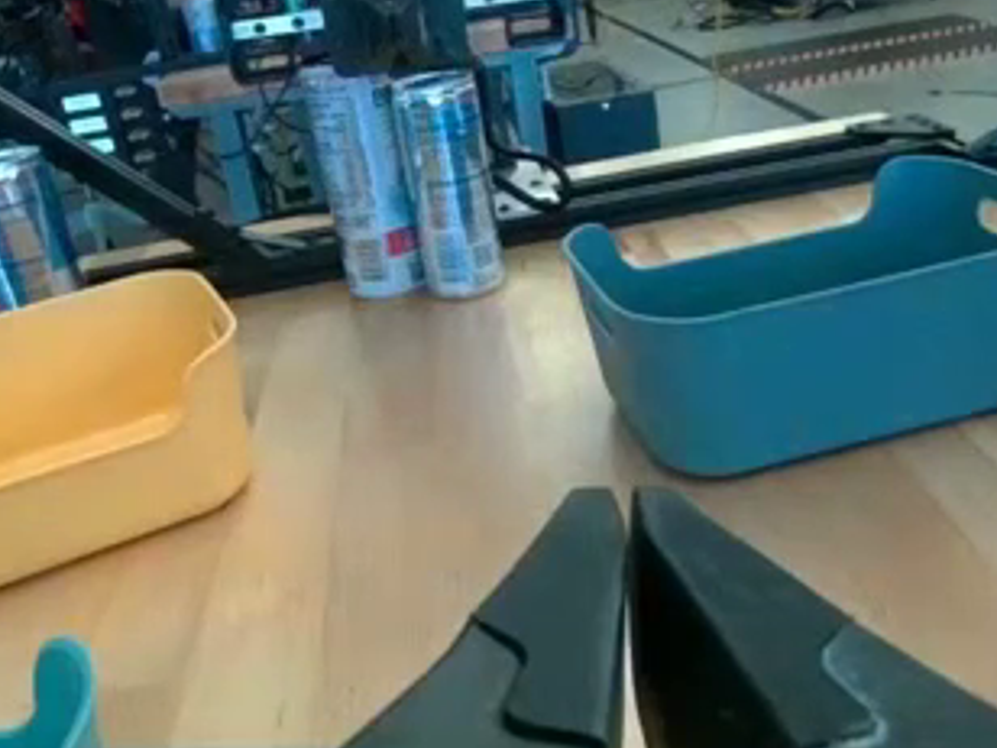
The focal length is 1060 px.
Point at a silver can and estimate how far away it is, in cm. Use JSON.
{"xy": [435, 98], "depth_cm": 58.3}
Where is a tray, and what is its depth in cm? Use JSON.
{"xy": [823, 341], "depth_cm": 39.9}
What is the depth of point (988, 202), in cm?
51.6
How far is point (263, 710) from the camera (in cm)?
33.6
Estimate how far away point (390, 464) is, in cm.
45.8
